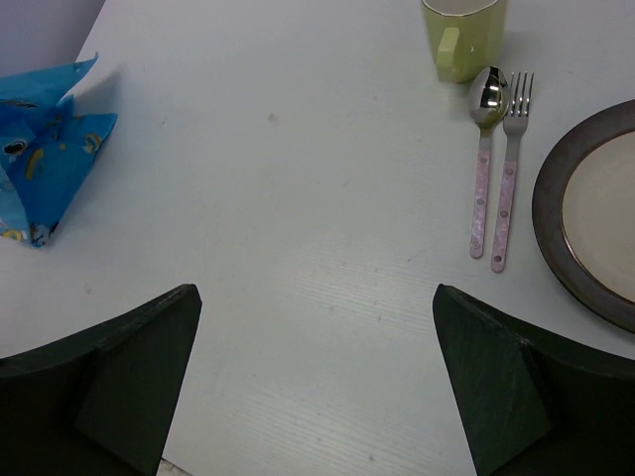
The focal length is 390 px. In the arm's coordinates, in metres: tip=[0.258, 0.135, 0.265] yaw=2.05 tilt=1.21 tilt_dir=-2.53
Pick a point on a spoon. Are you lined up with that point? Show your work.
Spoon: at (490, 89)
Where the gripper would land if lowered straight down: (407, 339)
Gap right in the picture: about 0.109 m
Gap up in the picture: about 0.252 m
Picture right, in the arm's axes = (cos(yaw), sin(yaw)) = (cos(2.05), sin(2.05)) = (-0.461, 0.887)
Picture up, in the arm's axes = (-sin(yaw), cos(yaw)) = (-0.887, -0.461)
Move = gap right * picture right + gap up * picture up = 0.109 * (-0.461, 0.887) + 0.252 * (-0.887, -0.461) = (-0.274, -0.019) m
New position = tip + move = (0.258, 0.135) + (-0.274, -0.019) = (-0.016, 0.116) m
Distance to move = sqrt((-0.274)^2 + (-0.019)^2) = 0.275 m
Lined up (within 0.02 m)? 0.275 >= 0.02, so no
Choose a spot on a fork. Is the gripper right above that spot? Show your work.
Fork: at (517, 119)
Where the gripper would land if lowered straight down: (407, 339)
Gap right in the picture: about 0.131 m
Gap up in the picture: about 0.222 m
Picture right, in the arm's axes = (cos(yaw), sin(yaw)) = (cos(2.05), sin(2.05)) = (-0.461, 0.887)
Picture up, in the arm's axes = (-sin(yaw), cos(yaw)) = (-0.887, -0.461)
Move = gap right * picture right + gap up * picture up = 0.131 * (-0.461, 0.887) + 0.222 * (-0.887, -0.461) = (-0.257, 0.014) m
New position = tip + move = (0.258, 0.135) + (-0.257, 0.014) = (0.001, 0.149) m
Distance to move = sqrt((-0.257)^2 + 0.014^2) = 0.257 m
Lined up (within 0.02 m)? 0.257 >= 0.02, so no
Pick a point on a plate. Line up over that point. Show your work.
Plate: at (582, 207)
Where the gripper would land if lowered straight down: (407, 339)
Gap right in the picture: about 0.171 m
Gap up in the picture: about 0.115 m
Picture right, in the arm's axes = (cos(yaw), sin(yaw)) = (cos(2.05), sin(2.05)) = (-0.461, 0.887)
Picture up, in the arm's axes = (-sin(yaw), cos(yaw)) = (-0.887, -0.461)
Move = gap right * picture right + gap up * picture up = 0.171 * (-0.461, 0.887) + 0.115 * (-0.887, -0.461) = (-0.181, 0.099) m
New position = tip + move = (0.258, 0.135) + (-0.181, 0.099) = (0.077, 0.234) m
Distance to move = sqrt((-0.181)^2 + 0.099^2) = 0.206 m
Lined up already (within 0.02 m)? 0.206 >= 0.02, so no
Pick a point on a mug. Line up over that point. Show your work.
Mug: at (466, 29)
Where the gripper would land if lowered straight down: (407, 339)
Gap right in the picture: about 0.087 m
Gap up in the picture: about 0.274 m
Picture right, in the arm's axes = (cos(yaw), sin(yaw)) = (cos(2.05), sin(2.05)) = (-0.461, 0.887)
Picture up, in the arm's axes = (-sin(yaw), cos(yaw)) = (-0.887, -0.461)
Move = gap right * picture right + gap up * picture up = 0.087 * (-0.461, 0.887) + 0.274 * (-0.887, -0.461) = (-0.283, -0.049) m
New position = tip + move = (0.258, 0.135) + (-0.283, -0.049) = (-0.025, 0.086) m
Distance to move = sqrt((-0.283)^2 + (-0.049)^2) = 0.287 m
Lined up already (within 0.02 m)? 0.287 >= 0.02, so no
